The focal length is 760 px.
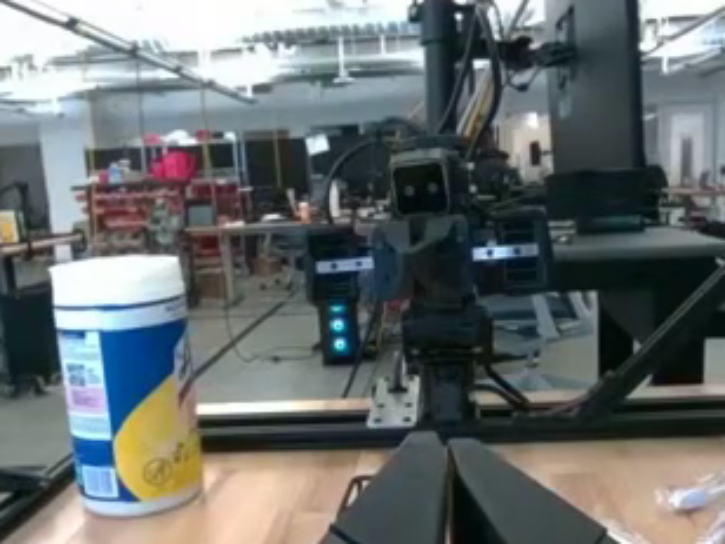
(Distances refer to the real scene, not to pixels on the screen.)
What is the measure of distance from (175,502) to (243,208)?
14.952 ft

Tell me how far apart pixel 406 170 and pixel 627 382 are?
409 mm

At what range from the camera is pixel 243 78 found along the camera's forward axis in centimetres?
527.1

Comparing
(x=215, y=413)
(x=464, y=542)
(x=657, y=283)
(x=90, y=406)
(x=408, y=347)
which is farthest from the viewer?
(x=657, y=283)

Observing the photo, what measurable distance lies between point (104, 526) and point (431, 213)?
1.286 feet

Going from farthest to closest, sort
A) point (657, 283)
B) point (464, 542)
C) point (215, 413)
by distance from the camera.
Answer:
point (657, 283) → point (215, 413) → point (464, 542)

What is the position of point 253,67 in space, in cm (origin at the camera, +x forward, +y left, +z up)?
(527.0, 73.3, 136.4)

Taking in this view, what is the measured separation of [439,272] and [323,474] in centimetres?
28.2

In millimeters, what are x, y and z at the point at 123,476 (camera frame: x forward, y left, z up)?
(666, 212, -182)

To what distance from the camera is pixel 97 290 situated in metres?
0.641

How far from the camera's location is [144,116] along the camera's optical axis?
17.227 ft

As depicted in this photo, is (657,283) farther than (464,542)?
Yes

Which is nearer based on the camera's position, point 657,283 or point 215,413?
point 215,413

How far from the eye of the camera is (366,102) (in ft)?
17.301

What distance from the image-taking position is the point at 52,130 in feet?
17.067

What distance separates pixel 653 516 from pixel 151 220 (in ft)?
15.811

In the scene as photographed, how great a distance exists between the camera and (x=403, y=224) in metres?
0.590

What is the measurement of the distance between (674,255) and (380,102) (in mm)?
4201

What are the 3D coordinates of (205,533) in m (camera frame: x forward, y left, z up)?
(0.636, 0.133, -0.223)

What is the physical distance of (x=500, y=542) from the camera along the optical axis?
0.244 feet

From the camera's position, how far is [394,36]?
5.183 meters

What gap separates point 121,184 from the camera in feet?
16.819

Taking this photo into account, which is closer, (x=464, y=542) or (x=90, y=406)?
(x=464, y=542)
